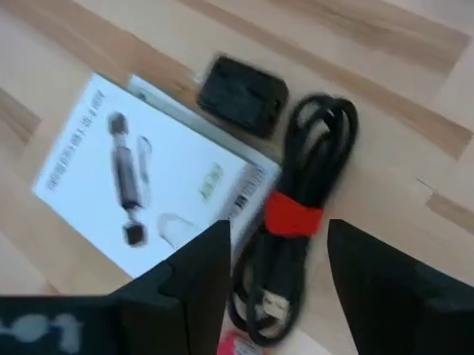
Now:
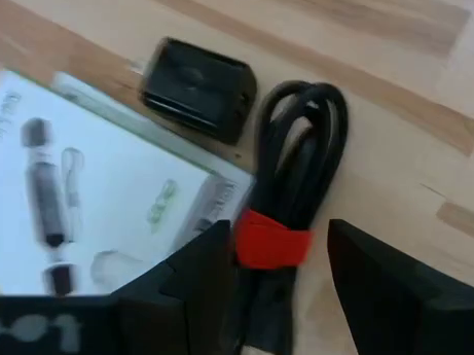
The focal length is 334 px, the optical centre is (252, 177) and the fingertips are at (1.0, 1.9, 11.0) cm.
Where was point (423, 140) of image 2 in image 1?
[419, 143]
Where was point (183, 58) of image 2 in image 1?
[231, 72]
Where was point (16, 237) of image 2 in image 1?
[103, 200]
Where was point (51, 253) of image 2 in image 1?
[128, 215]
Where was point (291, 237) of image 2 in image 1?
[306, 214]
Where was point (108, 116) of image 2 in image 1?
[169, 113]
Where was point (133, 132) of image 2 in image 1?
[188, 126]
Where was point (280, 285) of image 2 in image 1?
[295, 250]
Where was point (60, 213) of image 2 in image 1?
[135, 185]
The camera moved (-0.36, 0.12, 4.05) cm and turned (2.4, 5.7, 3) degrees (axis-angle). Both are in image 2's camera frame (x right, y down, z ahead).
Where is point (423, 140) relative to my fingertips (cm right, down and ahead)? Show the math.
Same point in image 1: (419, 143)
Lens distortion: small
With the camera's turn undone = (419, 143) rotated by (-2.4, -5.7, -3) degrees = (377, 151)
Parallax in x = 377 - 423 = -46 px
Pixels from centre = 377 - 252 = 125 px
Depth = (focal length × move right - pixels from centre × move ahead) / parallax = (334 × (-0.36) - 125 × 4.05) / (-46) = (-120.24 - 506.25) / (-46) = -626.49 / (-46) = 13.6 cm
Right of the camera = (x - centre x) × depth / focal length = (423 - 252) × 13.6 / 334 = 7.0 cm
Down from the camera = (y - centre y) × depth / focal length = (140 - 177) × 13.6 / 334 = -1.5 cm
Offset = (right, down, depth) - fingertips = (7.0, -1.5, 13.6) - (1.0, 1.9, 11.0) = (6.0, -3.4, 2.6) cm
Between the fingers? no
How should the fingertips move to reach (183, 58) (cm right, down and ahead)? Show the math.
Same point in image 1: (231, 72)
Lens distortion: small
With the camera's turn undone = (231, 72) rotated by (-2.4, -5.7, -3) degrees = (193, 88)
Parallax in y = 88 - 58 = 30 px
Pixels from centre = 88 - 177 = -89 px
Depth = (focal length × move down - pixels from centre × move ahead) / parallax = (334 × 0.12 - (-89) × 4.05) / 30 = (40.08 - (-360.45)) / 30 = 400.53 / 30 = 13.4 cm
Right of the camera = (x - centre x) × depth / focal length = (183 - 252) × 13.4 / 334 = -2.8 cm
Down from the camera = (y - centre y) × depth / focal length = (58 - 177) × 13.4 / 334 = -4.8 cm
Offset = (right, down, depth) - fingertips = (-2.8, -4.8, 13.4) - (1.0, 1.9, 11.0) = (-3.8, -6.7, 2.4) cm
Between the fingers? no
